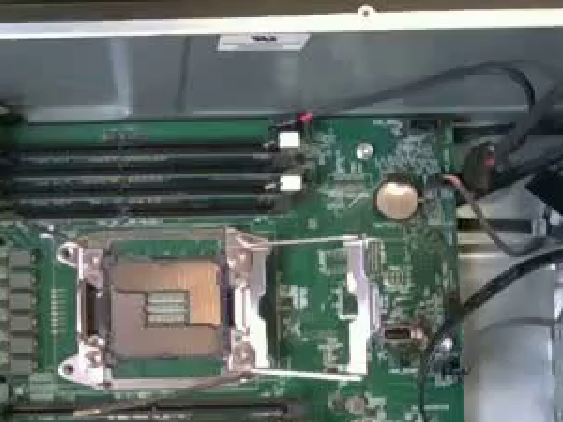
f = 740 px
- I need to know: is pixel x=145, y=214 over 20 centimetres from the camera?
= yes
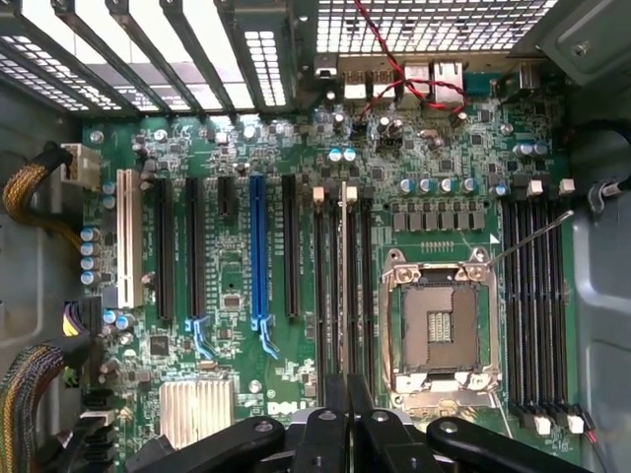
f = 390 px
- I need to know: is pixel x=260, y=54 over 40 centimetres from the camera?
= no
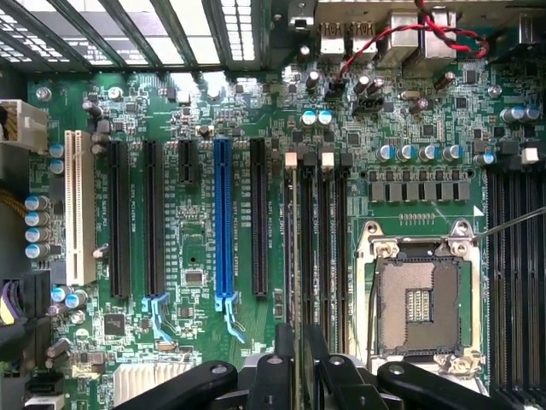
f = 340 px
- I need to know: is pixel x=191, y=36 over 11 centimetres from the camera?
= yes
